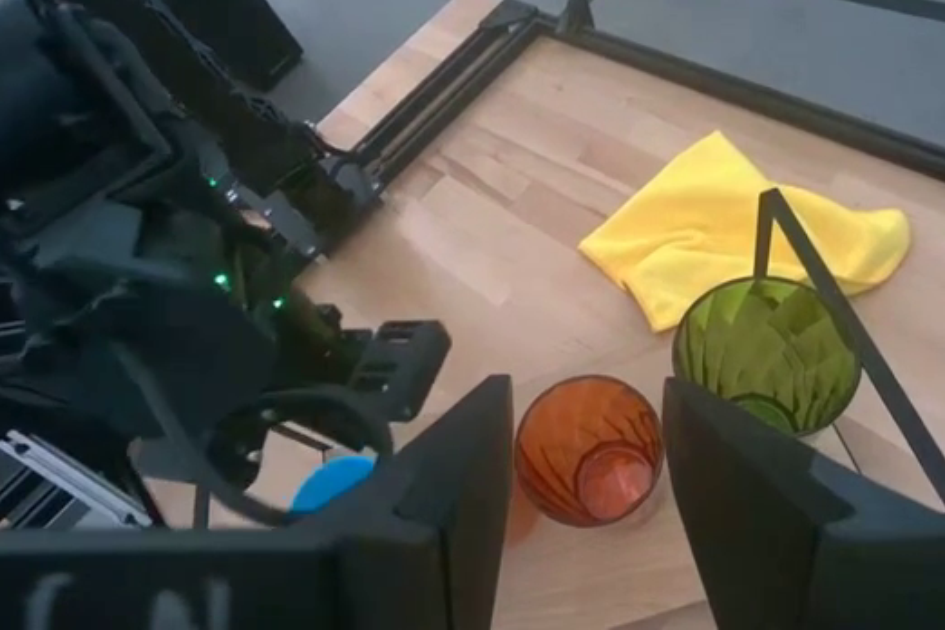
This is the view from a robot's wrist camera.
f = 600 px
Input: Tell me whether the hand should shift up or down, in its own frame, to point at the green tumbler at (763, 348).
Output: down
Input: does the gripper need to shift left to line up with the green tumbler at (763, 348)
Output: nope
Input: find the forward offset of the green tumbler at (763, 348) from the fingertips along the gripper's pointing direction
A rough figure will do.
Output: approximately 23 centimeters
